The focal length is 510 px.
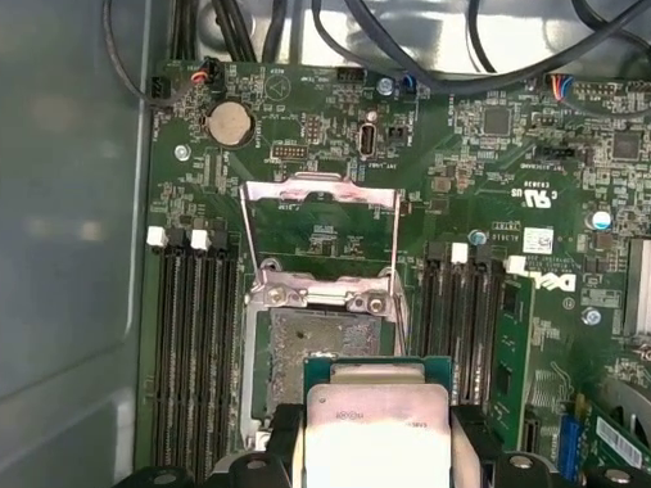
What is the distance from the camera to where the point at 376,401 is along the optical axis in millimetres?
153

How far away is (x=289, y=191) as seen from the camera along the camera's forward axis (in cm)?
23.6

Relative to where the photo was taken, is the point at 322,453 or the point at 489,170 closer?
the point at 322,453

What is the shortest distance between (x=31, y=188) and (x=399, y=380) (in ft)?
0.440

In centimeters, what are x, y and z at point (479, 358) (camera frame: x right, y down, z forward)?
(7.0, 5.2, 23.0)

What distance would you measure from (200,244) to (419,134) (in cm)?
11.1

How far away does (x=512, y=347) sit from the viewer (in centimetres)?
20.8

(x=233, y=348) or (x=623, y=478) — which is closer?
(x=623, y=478)

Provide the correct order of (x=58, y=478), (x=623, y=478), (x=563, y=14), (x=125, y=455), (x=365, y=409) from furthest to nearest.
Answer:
1. (x=125, y=455)
2. (x=563, y=14)
3. (x=58, y=478)
4. (x=365, y=409)
5. (x=623, y=478)

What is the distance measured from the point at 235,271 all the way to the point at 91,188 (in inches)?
2.85

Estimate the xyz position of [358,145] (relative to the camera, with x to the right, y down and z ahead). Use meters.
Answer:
(0.016, -0.046, 0.235)

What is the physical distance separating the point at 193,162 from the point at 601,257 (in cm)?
19.4

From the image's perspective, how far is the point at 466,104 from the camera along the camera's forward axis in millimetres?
228

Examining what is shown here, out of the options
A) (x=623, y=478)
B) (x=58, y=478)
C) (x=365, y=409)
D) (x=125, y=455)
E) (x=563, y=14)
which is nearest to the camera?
(x=623, y=478)

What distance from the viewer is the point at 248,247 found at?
243mm

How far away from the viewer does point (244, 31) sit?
249mm

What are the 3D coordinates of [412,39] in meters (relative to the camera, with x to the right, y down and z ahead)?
(0.042, -0.100, 0.242)

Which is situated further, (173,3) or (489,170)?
(173,3)

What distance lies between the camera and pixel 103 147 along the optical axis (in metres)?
0.211

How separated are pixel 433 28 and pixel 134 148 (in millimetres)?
153

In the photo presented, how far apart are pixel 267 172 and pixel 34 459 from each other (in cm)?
14.5

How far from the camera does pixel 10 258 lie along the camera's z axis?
16.5 centimetres

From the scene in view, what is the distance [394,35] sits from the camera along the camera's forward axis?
0.799 ft
